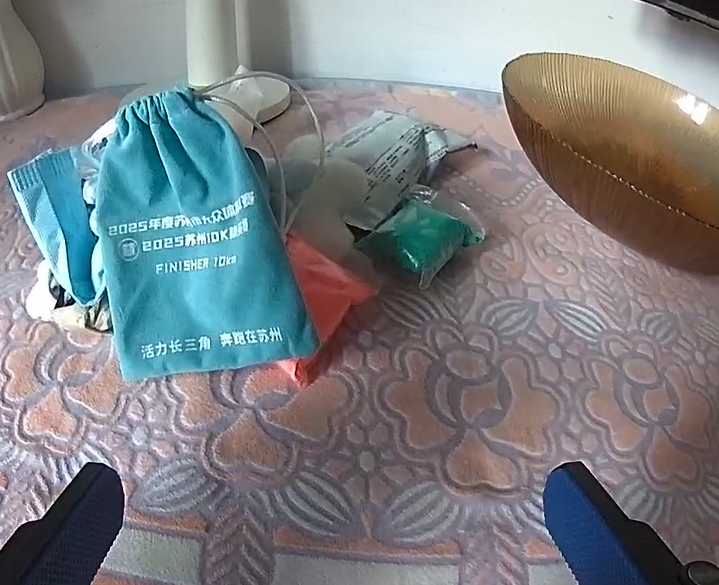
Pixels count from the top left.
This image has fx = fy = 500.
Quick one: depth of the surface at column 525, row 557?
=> Approximately 0.170 m.
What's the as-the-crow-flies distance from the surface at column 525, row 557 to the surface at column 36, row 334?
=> Somewhere around 0.265 m.
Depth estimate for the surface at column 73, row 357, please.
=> 0.227 m.
